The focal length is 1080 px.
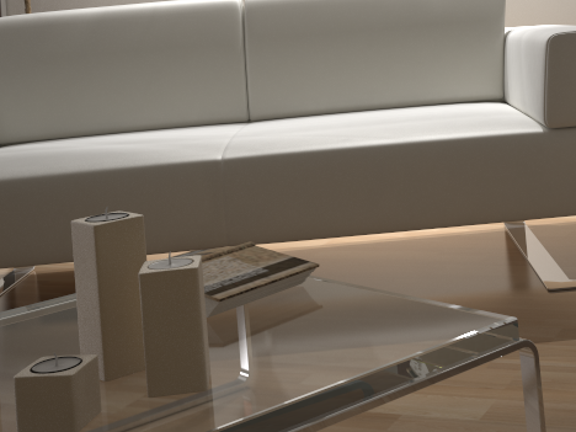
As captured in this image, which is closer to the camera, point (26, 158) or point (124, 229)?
point (124, 229)

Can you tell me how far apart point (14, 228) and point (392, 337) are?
1217 mm

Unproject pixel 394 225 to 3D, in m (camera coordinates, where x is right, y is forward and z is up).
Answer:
(0.23, 2.34, -0.02)

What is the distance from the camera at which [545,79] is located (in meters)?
2.27

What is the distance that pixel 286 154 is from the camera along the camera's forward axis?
2334 millimetres

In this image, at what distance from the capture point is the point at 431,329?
1420mm

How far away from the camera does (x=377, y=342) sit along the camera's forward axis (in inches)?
54.7

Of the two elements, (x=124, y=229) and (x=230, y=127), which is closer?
(x=124, y=229)

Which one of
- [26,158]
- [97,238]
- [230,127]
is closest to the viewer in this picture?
[97,238]

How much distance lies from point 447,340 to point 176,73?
1.72 m

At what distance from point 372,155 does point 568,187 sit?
0.42 m

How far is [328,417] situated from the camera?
1253mm

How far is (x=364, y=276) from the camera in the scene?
9.22 feet

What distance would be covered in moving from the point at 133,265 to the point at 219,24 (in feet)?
5.49

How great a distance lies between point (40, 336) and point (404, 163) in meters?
0.96

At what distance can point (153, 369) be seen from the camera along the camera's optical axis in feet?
4.21

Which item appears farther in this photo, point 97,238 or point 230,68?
point 230,68

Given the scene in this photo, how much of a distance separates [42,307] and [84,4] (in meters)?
2.80

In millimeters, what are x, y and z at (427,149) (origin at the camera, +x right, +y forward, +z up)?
(295, 2305, 137)

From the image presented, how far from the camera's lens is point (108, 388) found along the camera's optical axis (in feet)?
4.40

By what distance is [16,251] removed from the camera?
240 centimetres

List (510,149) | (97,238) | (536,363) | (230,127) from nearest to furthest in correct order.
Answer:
(97,238), (536,363), (510,149), (230,127)

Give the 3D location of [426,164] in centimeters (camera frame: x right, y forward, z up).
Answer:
(29, 231, 11)
